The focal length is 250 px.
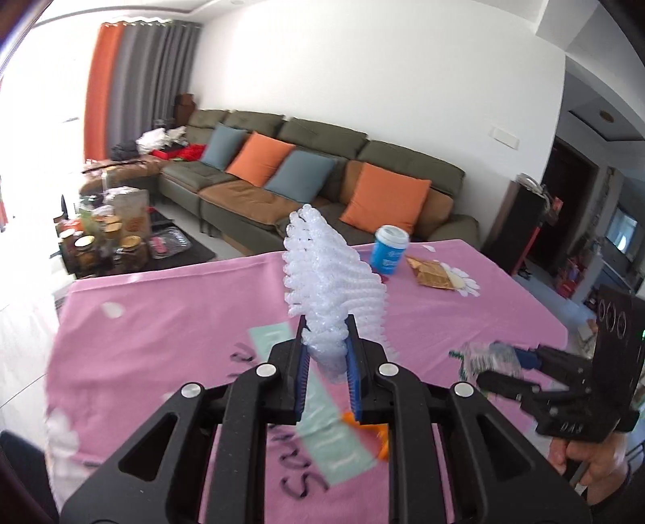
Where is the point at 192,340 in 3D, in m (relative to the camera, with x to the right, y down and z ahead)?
(-0.138, 0.084, 0.221)

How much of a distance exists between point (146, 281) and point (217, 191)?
132.3 cm

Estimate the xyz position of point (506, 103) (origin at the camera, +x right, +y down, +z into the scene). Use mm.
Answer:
(1197, -1028, 1038)

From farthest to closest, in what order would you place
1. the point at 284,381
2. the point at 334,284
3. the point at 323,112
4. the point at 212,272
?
1. the point at 323,112
2. the point at 212,272
3. the point at 334,284
4. the point at 284,381

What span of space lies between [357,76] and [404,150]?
73.8 centimetres

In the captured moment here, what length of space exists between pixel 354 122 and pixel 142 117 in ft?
9.30

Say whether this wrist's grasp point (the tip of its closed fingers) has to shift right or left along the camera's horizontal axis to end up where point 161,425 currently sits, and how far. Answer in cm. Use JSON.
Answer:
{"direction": "left", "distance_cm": 4.5}

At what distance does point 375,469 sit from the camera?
0.488 feet

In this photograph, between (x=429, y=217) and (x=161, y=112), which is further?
(x=161, y=112)

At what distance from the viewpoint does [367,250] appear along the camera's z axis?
447mm

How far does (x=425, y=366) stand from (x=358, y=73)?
6.430 feet

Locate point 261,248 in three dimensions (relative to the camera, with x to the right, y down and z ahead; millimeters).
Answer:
(-341, -60, 1299)

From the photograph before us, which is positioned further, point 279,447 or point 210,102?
point 210,102

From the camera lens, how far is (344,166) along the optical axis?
149.7 cm

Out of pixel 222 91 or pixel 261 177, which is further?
pixel 222 91

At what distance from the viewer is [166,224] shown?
93.8 cm

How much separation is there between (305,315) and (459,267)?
1.631ft

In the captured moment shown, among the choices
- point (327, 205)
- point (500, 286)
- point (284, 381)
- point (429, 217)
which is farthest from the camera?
point (327, 205)

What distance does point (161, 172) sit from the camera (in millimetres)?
1705

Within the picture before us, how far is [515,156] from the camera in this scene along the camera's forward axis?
45.77 inches

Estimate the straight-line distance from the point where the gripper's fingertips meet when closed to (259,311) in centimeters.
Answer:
17.0

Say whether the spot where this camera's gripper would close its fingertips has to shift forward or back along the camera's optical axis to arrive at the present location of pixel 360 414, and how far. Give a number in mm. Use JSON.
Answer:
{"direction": "back", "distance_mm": 67}

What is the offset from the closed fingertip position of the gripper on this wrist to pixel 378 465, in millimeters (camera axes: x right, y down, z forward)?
(46, 141, 22)

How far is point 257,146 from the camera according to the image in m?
1.64

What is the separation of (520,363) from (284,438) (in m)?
0.20

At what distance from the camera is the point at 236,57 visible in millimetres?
1945

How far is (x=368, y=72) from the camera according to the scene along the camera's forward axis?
1433mm
